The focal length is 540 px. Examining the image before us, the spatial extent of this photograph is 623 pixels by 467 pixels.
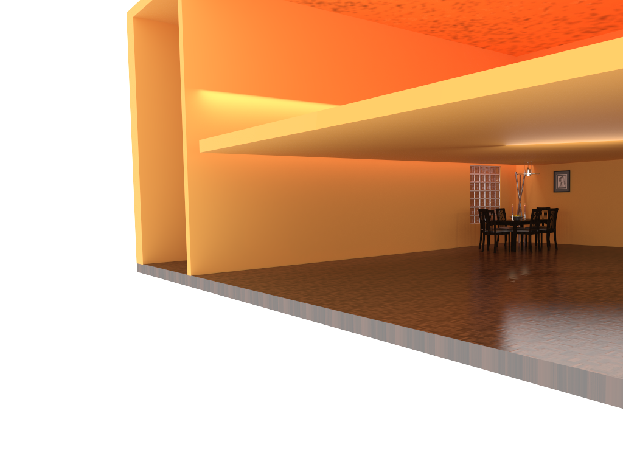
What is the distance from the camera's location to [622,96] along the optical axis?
12.3 feet

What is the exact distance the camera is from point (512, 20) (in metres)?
9.72

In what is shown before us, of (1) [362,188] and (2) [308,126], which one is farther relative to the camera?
(1) [362,188]

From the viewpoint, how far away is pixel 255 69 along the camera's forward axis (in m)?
8.22

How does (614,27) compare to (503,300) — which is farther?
(614,27)

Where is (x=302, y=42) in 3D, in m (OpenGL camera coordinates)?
(-0.14, 3.08, -8.72)

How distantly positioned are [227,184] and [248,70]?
1.77 meters

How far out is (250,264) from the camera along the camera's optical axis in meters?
8.29

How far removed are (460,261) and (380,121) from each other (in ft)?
15.3

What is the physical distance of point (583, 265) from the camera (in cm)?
795

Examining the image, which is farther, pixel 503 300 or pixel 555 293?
pixel 555 293

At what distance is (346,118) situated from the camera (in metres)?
4.80

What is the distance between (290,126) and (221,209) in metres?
2.80

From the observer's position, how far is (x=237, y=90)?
8.05 meters

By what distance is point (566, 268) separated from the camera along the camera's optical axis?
765cm

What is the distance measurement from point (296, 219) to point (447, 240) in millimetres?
3771

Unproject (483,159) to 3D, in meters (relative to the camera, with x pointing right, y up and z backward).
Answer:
(3.11, 1.34, -9.77)

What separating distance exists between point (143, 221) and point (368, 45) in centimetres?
501

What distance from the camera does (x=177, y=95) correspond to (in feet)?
31.5

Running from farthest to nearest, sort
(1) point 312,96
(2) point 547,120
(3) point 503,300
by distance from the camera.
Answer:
(1) point 312,96
(3) point 503,300
(2) point 547,120

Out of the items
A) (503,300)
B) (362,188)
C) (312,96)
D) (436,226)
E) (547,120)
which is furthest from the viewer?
(436,226)

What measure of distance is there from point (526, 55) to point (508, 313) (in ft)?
29.9

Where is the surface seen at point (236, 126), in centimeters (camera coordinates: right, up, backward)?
(-111, 161, -807)
